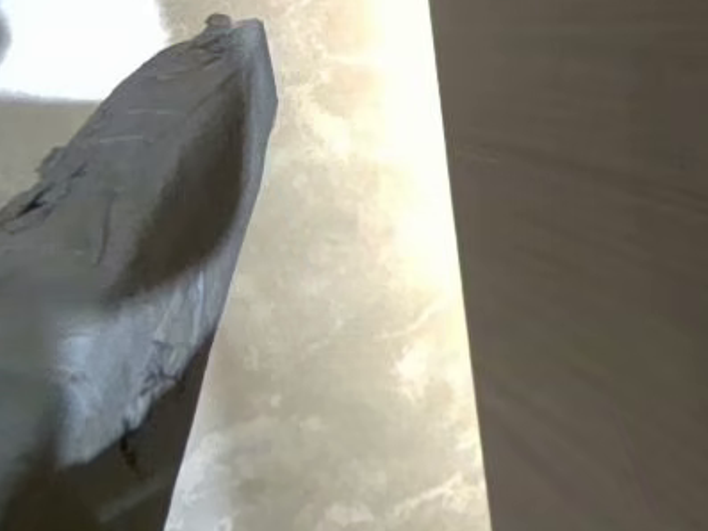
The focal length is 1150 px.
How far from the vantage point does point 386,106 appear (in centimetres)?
55.6

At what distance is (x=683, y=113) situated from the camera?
0.654 feet

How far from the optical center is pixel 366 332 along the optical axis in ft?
1.890

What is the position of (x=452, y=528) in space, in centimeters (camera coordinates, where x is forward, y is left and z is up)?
(60.3, -5.2, -13.2)

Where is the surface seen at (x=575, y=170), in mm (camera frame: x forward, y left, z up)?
(247, -48, 21)

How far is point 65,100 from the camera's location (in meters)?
0.531

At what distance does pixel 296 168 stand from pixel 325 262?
0.047 meters

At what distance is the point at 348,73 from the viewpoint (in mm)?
549

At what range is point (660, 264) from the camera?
0.222m

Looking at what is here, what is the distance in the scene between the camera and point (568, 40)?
0.237 meters

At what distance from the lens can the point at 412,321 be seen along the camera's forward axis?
1.902 ft

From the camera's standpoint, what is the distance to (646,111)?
0.211m

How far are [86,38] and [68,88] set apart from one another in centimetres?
2.3

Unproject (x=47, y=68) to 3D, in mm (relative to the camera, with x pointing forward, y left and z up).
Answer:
(524, 127, 85)
